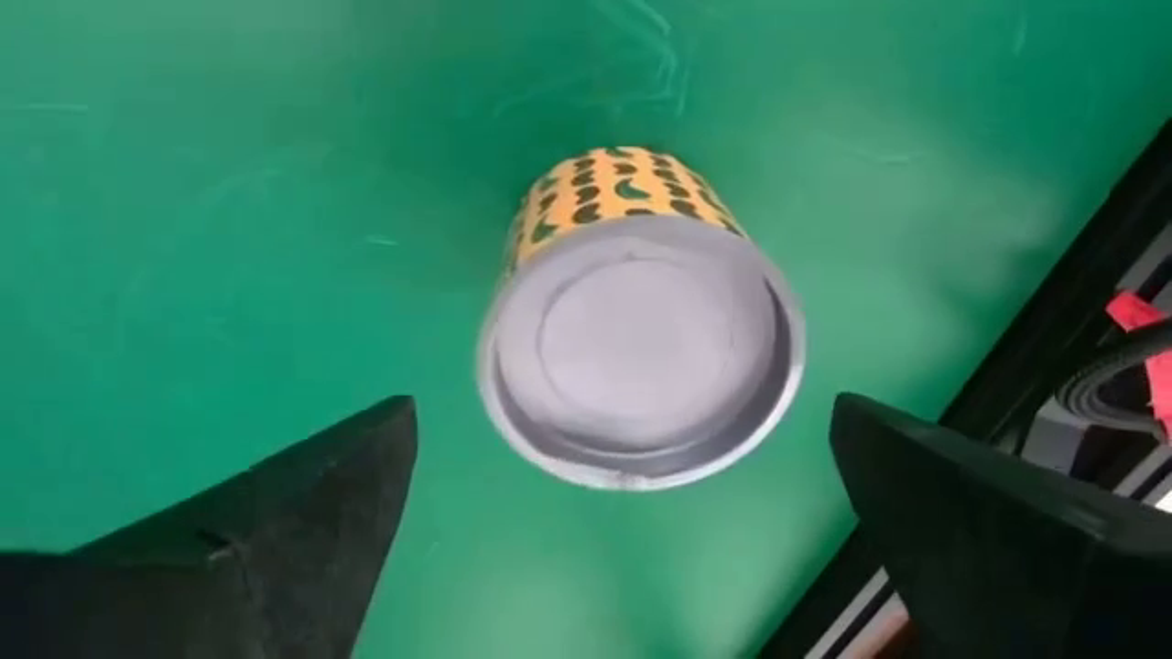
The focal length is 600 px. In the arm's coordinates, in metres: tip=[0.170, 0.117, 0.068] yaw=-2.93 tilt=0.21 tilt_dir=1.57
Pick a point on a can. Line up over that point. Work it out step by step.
Can: at (641, 356)
Spot straight below the gripper: (637, 398)
Offset right in the image ≈ 0.000 m
Offset up in the image ≈ 0.009 m
Image right, in the arm's axes = (cos(yaw), sin(yaw)) = (cos(-2.93), sin(-2.93)) = (-0.978, -0.210)
Image up, in the arm's axes = (-sin(yaw), cos(yaw)) = (0.210, -0.978)
Move = offset right × image right + offset up × image up = 0.000 × (-0.978, -0.210) + 0.009 × (0.210, -0.978) = (0.002, -0.009) m
New position = tip + move = (0.170, 0.117) + (0.002, -0.009) = (0.172, 0.108) m
Distance to move = √(0.002² + (-0.009)²) = 0.009 m
Lined up before moving (within 0.02 m)? 0.009 < 0.02, so yes
